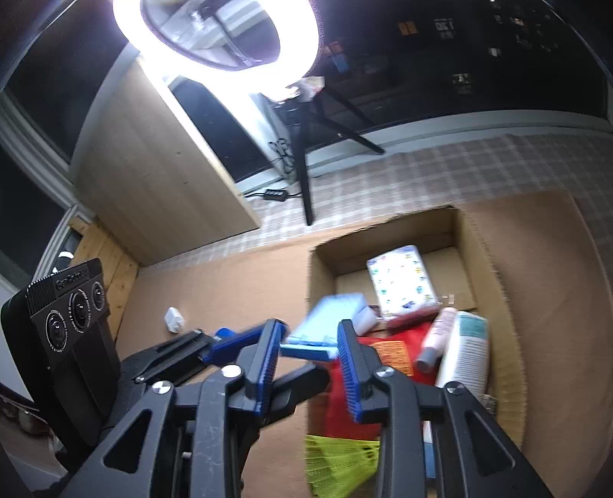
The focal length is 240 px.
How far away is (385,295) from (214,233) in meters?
0.393

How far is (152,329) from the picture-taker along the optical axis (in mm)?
483

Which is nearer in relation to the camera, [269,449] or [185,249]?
[269,449]

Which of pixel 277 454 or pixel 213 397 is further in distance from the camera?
pixel 277 454

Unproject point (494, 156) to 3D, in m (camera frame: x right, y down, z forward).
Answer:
(0.292, -0.172, 0.253)

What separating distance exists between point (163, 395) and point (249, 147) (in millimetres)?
491

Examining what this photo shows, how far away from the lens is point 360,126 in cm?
37.9

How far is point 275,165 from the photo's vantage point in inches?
16.54

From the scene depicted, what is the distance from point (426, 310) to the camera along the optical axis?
0.630 ft

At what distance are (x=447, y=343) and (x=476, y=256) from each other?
82mm

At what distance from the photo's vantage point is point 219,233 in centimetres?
47.5

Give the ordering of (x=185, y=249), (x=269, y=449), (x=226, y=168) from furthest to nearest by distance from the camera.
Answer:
(x=185, y=249) > (x=226, y=168) > (x=269, y=449)

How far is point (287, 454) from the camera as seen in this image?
0.679 feet

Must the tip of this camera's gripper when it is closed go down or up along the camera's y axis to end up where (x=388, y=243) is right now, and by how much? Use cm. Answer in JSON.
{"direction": "up", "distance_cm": 6.0}

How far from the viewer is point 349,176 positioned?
0.386 meters

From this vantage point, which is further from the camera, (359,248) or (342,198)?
(342,198)

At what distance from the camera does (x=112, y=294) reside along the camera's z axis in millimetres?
608

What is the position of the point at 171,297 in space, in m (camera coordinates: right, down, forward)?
(-0.322, 0.074, 0.493)

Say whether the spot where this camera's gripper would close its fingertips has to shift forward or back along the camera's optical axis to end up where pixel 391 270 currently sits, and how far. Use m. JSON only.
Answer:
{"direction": "forward", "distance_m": 0.095}

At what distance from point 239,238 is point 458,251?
0.386m

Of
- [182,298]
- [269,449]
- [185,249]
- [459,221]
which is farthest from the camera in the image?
[185,249]

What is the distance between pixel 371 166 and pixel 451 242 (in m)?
0.212

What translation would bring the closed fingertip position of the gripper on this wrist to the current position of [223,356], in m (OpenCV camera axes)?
(-0.054, 0.020, 0.006)

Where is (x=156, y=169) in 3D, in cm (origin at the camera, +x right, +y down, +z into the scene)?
(-29.3, -18.7, 36.5)

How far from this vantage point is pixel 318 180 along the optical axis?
422 mm

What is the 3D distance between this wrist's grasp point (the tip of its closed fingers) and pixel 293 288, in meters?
0.196

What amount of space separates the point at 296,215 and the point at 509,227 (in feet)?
1.079
